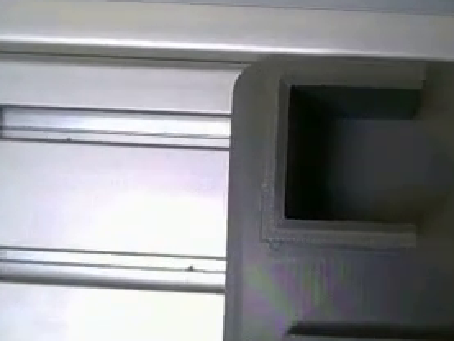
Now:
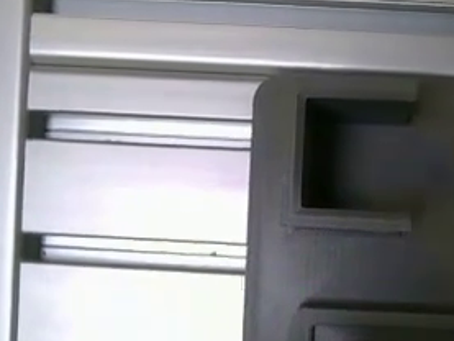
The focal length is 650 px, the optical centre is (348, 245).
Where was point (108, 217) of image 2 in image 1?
[68, 228]
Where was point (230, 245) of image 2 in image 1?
[208, 259]
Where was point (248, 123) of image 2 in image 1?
[227, 119]
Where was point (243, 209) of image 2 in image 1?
[222, 217]
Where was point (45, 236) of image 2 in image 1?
out of view
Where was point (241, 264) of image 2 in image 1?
[221, 281]
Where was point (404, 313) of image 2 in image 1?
out of view
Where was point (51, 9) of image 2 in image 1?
out of view
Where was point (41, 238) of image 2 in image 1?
out of view
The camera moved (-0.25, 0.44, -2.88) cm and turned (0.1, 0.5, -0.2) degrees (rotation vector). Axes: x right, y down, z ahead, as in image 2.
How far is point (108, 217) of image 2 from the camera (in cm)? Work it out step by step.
In image 1: (68, 228)
Lens distortion: small
Corrected for the turn = (68, 228) rotated by (-0.1, -0.5, 0.2) degrees = (61, 228)
Shift in x = 61 − 108 = -47 px
Pixels from centre = 61 − 348 = -287 px
Depth = (focal length × move right − pixels from centre × move ahead) / shift = (650 × (-0.25) − (-287) × (-2.88)) / (-47) = (-162.5 − 826.56) / (-47) = -989.06 / (-47) = 21.0 cm
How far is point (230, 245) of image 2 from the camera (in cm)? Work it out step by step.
In image 1: (208, 259)
Lens distortion: small
Corrected for the turn = (208, 259) rotated by (-0.1, -0.5, 0.2) degrees = (202, 260)
Shift in x = 202 − 230 = -28 px
Pixels from centre = 202 − 348 = -146 px
Depth = (focal length × move right − pixels from centre × move ahead) / shift = (650 × (-0.25) − (-146) × (-2.88)) / (-28) = (-162.5 − 420.48) / (-28) = -582.98 / (-28) = 20.8 cm
